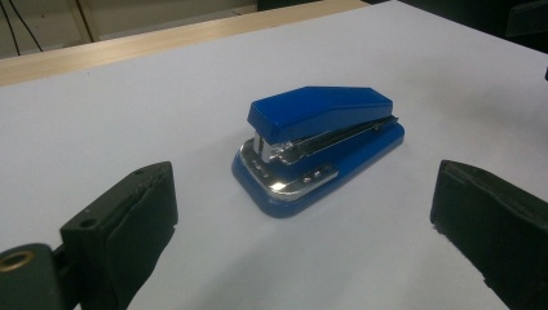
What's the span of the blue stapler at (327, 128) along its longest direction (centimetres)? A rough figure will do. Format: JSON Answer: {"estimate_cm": 11}
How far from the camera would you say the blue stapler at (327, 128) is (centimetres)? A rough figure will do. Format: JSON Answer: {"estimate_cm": 16}
